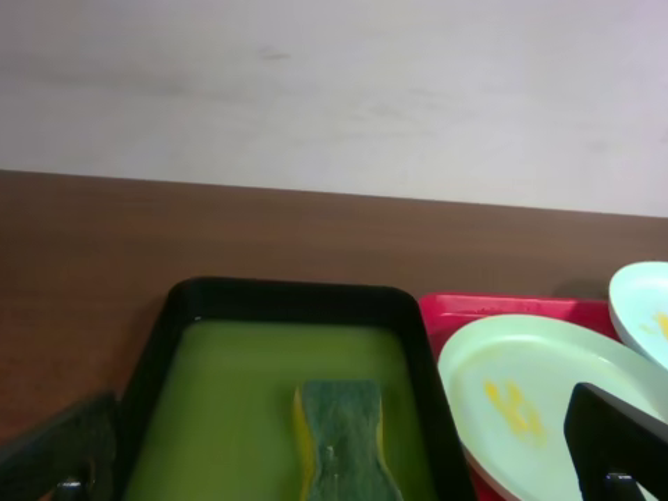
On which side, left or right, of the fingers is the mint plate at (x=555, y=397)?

right

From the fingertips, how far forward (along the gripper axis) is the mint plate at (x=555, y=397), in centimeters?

18.0 cm

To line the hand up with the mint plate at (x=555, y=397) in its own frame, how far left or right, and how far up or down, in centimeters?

right 15.5 cm / down 17.1 cm

